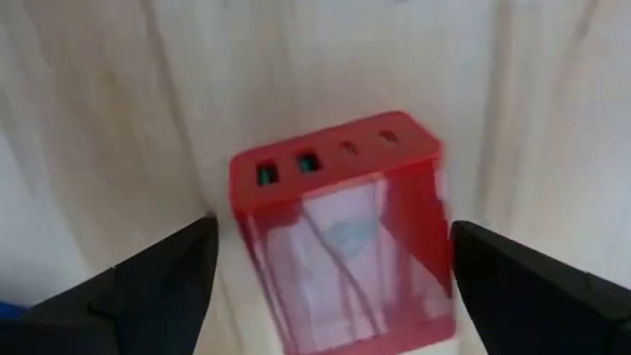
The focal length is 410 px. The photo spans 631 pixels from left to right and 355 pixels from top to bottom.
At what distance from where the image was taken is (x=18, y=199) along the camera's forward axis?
93mm

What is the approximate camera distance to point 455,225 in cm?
10.8

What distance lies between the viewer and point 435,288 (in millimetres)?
94

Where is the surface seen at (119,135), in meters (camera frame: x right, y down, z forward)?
(-0.045, -0.010, 0.091)

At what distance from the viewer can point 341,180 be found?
3.17 inches

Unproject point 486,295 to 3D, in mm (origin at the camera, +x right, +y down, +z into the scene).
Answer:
(38, 26, 92)

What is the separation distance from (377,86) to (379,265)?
42 millimetres

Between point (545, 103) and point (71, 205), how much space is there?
0.406 ft

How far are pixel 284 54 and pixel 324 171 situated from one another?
2.8 centimetres

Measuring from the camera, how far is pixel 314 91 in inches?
3.75

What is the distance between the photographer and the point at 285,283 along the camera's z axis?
0.087 m

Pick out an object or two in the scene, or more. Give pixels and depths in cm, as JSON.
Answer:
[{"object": "red block", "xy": [341, 246], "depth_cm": 8.6}]

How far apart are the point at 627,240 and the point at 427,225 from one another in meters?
0.097

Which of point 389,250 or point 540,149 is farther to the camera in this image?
point 540,149

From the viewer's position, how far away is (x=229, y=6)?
3.28 inches

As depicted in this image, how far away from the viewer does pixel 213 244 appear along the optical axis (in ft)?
0.333

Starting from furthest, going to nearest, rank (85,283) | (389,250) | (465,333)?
(465,333) → (389,250) → (85,283)

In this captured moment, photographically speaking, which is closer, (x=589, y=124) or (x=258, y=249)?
(x=258, y=249)
